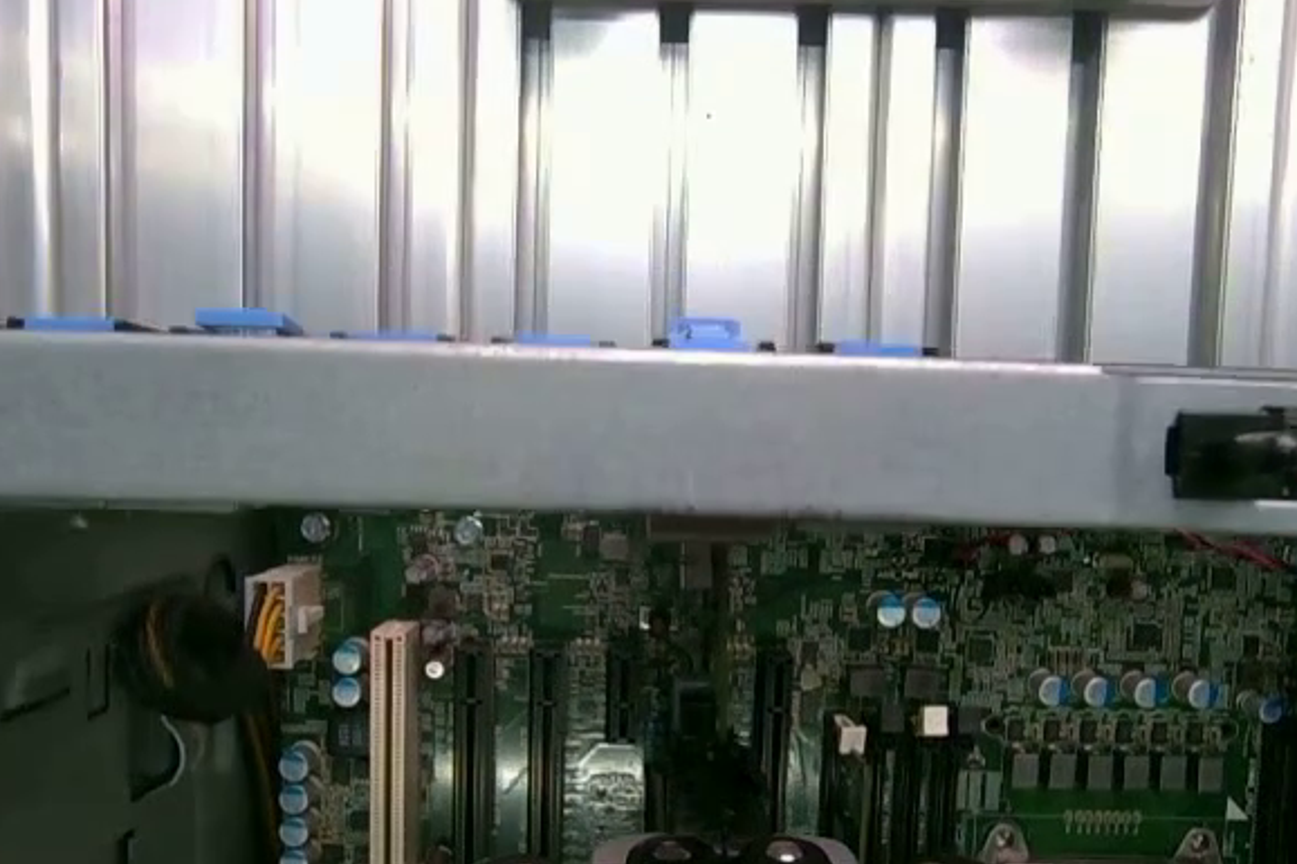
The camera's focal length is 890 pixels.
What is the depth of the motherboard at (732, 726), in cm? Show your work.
Real size ≈ 27.1 cm
Edges: (283, 711), (1259, 745)
Size in pixels = √((1259 − 283)² + (745 − 711)²) = 977 px
Distance from the camera = focal length × real size ÷ size in pixels = 890 × 27.1 ÷ 977 = 24.7 cm
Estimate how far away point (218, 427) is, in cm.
8.7
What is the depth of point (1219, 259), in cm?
25.7
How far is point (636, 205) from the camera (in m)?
0.252
